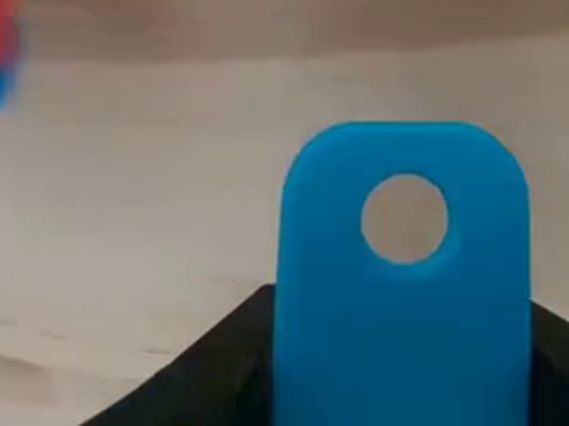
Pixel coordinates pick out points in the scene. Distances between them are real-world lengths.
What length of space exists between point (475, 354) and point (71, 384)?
0.192 metres

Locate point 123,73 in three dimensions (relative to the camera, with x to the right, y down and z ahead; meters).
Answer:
(-0.044, -0.039, 0.183)

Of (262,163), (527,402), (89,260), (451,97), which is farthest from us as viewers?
(89,260)

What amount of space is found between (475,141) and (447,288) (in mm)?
20

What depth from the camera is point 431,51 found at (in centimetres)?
15.6

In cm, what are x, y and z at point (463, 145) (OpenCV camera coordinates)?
(2.4, -0.9, 8.6)

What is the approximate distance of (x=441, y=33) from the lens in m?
0.153

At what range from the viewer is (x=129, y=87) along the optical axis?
0.184 meters

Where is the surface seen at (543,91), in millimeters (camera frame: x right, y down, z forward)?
(62, -29, 152)

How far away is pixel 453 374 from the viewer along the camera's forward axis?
3.31 inches

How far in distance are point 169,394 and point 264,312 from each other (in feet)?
0.087

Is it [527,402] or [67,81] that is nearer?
[527,402]

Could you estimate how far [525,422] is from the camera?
0.082 metres

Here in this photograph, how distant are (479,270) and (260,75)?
0.102m

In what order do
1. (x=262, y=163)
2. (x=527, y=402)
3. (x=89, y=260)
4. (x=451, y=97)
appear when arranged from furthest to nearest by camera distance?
(x=89, y=260), (x=262, y=163), (x=451, y=97), (x=527, y=402)

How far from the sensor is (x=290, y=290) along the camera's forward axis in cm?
8.6

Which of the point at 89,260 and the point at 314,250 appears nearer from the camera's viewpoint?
the point at 314,250

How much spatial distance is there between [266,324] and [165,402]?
2.4 cm

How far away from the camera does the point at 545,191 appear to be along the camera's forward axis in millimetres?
162

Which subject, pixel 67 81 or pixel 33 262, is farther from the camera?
pixel 33 262

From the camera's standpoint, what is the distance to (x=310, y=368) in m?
0.085

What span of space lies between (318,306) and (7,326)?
186 millimetres

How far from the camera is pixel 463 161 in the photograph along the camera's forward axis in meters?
0.086
